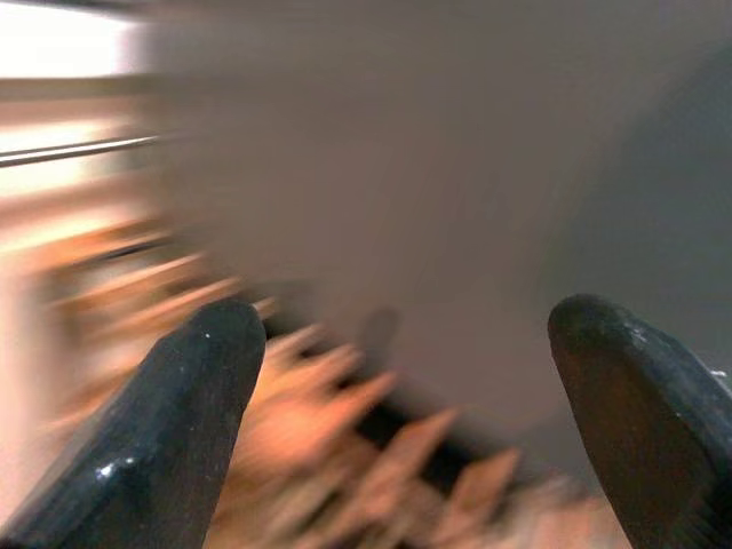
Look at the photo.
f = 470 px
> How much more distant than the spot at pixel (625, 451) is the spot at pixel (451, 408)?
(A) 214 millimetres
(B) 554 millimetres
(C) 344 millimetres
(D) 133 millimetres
A
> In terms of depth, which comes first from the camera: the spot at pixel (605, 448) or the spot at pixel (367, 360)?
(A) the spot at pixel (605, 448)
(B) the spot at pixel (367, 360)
A
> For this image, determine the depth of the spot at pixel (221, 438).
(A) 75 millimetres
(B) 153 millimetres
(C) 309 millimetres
A
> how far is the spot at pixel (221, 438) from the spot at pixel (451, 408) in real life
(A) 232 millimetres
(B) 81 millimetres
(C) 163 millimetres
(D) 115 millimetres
A
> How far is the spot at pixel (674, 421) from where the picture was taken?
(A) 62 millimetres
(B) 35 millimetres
A
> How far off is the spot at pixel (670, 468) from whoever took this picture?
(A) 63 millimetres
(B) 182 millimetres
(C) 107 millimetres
A
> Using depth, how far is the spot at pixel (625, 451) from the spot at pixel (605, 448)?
6 millimetres
